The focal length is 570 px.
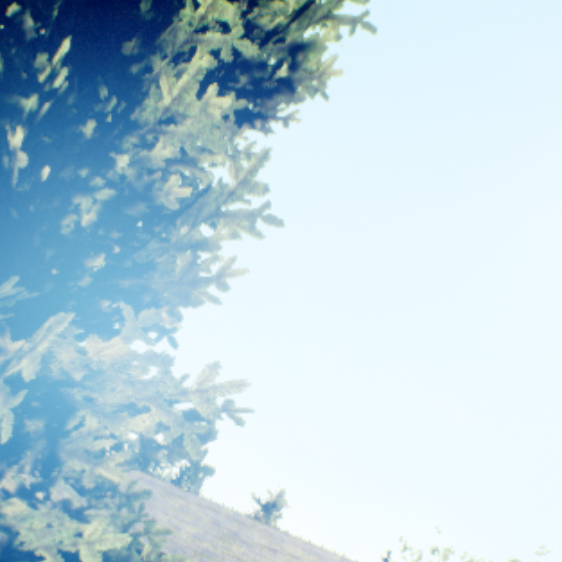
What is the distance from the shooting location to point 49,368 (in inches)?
207

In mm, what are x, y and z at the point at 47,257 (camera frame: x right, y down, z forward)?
(-3150, -292, 7506)

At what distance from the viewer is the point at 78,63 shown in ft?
32.5

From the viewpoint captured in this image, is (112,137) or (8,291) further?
(112,137)

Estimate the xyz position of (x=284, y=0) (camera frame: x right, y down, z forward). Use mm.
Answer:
(-10, -5053, 11333)

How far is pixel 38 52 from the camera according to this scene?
24.6 feet

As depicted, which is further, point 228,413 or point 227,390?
point 228,413

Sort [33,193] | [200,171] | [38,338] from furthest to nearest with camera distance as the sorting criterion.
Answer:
1. [200,171]
2. [33,193]
3. [38,338]

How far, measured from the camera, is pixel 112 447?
723 cm

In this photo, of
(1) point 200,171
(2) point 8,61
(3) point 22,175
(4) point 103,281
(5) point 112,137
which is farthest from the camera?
(1) point 200,171

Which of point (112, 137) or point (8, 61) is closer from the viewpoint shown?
point (8, 61)

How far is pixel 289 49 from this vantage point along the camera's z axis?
11445 millimetres

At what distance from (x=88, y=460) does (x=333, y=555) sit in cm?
933

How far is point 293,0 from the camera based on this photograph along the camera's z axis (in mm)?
11713

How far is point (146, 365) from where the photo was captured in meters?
6.61

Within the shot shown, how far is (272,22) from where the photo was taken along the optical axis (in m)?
11.9

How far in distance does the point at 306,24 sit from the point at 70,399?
815 centimetres

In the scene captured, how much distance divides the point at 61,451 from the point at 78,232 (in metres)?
2.88

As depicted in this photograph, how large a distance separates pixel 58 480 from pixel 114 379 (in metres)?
1.33

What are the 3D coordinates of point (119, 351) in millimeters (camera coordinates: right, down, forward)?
(-1902, 839, 6508)

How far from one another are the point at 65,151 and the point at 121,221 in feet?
3.97

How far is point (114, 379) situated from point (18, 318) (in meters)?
1.78

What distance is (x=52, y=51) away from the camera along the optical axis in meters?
8.39
